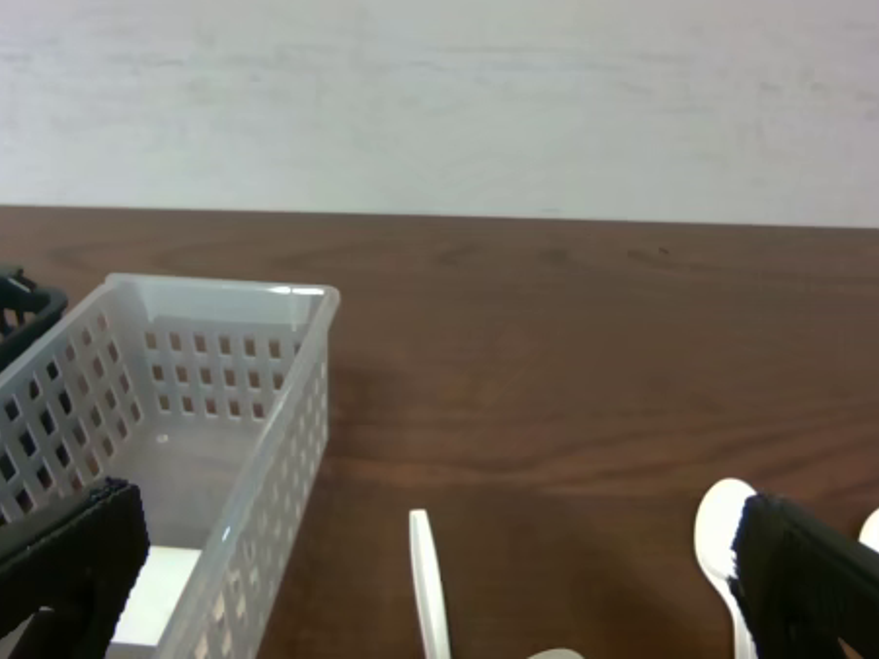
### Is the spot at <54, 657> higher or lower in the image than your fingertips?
lower

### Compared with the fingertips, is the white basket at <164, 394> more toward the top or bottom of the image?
top

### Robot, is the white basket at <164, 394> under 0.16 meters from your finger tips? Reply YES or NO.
NO

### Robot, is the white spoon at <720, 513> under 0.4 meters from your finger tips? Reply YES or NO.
YES

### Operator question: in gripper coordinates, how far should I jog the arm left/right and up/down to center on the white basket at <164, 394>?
0.152 meters left, then 0.120 meters down

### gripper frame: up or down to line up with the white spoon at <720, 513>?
down

